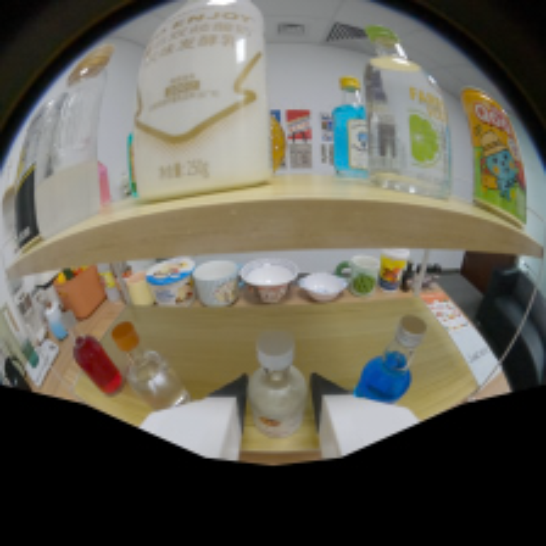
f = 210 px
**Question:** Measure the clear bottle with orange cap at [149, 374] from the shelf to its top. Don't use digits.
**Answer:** Ten centimetres

